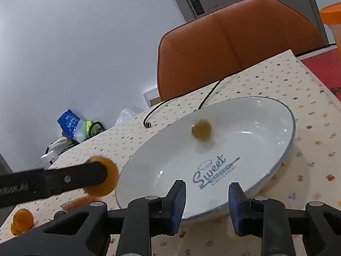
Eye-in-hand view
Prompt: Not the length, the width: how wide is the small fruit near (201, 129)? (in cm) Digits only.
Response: 2.8

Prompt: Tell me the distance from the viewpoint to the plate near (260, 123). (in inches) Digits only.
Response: 11.7

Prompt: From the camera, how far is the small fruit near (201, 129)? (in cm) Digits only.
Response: 33.5

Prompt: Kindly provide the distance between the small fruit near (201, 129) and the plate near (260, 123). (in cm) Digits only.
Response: 8.1

